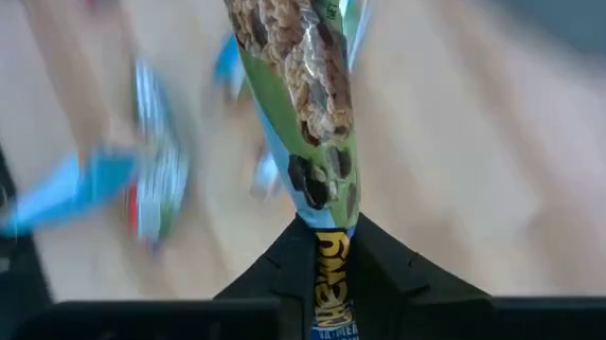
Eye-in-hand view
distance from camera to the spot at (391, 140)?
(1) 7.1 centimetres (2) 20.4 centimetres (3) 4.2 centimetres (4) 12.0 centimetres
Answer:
(2)
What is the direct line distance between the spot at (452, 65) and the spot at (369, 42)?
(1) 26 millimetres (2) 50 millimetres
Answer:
(2)
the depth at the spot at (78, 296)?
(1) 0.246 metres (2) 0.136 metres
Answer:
(1)
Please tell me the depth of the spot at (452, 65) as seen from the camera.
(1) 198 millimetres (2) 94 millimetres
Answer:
(1)
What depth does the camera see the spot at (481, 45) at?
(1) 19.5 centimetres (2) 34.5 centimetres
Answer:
(1)
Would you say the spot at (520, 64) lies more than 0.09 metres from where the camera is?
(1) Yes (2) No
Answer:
(1)
